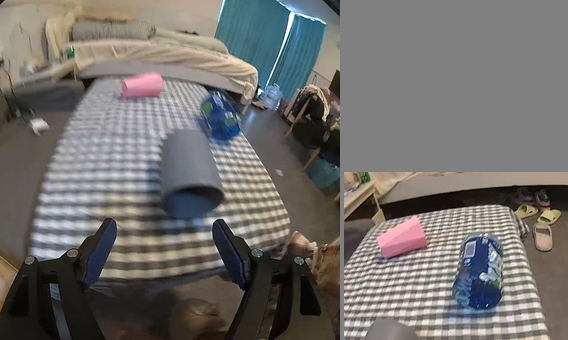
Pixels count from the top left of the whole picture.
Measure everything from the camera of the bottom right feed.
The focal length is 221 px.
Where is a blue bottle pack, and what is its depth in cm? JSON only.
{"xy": [479, 271], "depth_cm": 27.8}
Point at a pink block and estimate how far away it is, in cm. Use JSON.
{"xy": [402, 243], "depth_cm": 41.9}
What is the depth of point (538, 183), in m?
1.349
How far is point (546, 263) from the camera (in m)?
1.139
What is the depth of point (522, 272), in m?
0.361
